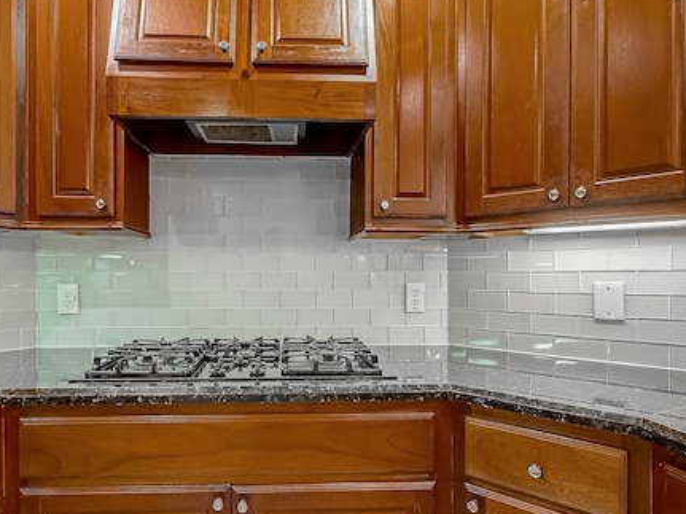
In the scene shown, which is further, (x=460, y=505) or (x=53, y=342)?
(x=53, y=342)

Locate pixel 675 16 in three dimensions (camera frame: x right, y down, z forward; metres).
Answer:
(0.73, -0.53, 1.30)

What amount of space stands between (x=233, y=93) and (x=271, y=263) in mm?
683

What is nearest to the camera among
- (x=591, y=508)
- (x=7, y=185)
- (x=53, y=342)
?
(x=591, y=508)

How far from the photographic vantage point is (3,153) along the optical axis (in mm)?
1436

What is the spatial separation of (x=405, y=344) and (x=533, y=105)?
0.93 metres

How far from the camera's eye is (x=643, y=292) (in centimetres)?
166

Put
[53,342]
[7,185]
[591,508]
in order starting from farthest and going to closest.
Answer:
[53,342]
[7,185]
[591,508]

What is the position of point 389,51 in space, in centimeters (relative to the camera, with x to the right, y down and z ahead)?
(13, -60, 163)

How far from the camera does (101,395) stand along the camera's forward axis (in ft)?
4.10

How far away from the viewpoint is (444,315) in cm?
206

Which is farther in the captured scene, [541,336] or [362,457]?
[541,336]

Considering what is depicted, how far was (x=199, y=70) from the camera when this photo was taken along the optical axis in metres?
1.50

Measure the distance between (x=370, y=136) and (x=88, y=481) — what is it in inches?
48.0

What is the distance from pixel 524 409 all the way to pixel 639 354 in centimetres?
59

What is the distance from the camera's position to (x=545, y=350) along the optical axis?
183 centimetres

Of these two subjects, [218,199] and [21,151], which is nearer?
[21,151]

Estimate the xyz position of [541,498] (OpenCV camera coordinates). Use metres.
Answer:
(0.45, 0.56, 1.27)

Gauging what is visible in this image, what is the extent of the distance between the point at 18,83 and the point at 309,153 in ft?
3.14

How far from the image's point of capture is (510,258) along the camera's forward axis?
1914 millimetres

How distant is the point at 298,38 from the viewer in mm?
1542

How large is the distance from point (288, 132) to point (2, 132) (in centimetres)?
84

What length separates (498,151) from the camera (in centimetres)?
158
